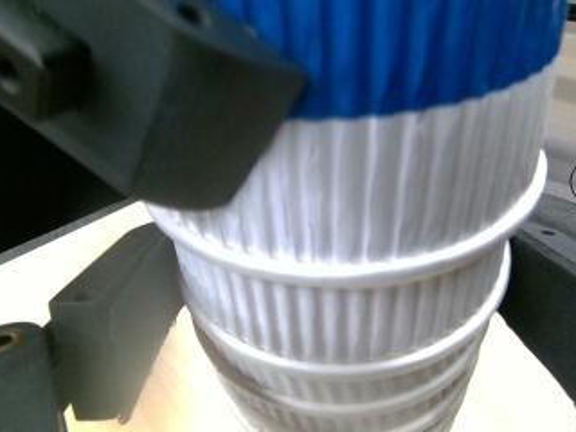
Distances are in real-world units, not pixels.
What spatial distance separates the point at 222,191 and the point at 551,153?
181.1 cm

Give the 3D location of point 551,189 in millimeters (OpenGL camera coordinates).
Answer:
(1053, 104, -1518)

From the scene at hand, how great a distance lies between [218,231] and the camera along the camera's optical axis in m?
0.050

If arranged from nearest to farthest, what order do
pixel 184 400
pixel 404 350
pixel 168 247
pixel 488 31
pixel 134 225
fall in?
pixel 488 31 < pixel 404 350 < pixel 168 247 < pixel 184 400 < pixel 134 225

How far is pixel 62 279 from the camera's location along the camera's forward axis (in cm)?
48.1

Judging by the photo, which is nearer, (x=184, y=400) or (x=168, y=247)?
(x=168, y=247)

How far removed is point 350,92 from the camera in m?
0.035

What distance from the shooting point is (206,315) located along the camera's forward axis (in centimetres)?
6.8

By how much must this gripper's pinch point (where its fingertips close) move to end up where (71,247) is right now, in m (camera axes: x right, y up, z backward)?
(-0.300, -0.036, -0.414)

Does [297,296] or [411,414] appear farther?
[411,414]

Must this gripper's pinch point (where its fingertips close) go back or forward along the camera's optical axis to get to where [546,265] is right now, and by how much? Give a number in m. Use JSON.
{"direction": "back", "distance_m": 0.036}

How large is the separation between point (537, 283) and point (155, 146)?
0.257 ft

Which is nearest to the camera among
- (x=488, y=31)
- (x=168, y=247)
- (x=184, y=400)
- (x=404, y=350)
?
(x=488, y=31)

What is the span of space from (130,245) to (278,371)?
0.132 ft

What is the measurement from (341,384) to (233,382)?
21 mm

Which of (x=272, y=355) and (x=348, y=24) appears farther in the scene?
(x=272, y=355)

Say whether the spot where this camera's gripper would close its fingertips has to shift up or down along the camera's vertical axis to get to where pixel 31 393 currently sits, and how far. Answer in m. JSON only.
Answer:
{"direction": "down", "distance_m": 0.017}

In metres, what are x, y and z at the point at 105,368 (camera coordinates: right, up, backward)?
(-0.030, -0.025, -0.066)

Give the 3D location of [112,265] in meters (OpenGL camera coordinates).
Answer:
(-0.032, -0.009, -0.073)

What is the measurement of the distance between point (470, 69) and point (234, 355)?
0.054 m

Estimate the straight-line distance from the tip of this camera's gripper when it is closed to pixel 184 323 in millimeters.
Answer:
337

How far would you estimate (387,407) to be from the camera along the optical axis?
66 millimetres

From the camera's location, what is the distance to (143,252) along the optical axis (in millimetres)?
77

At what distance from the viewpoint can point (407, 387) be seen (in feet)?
0.214

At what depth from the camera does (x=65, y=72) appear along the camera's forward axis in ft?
0.121

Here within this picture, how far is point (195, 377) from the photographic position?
36.2 cm
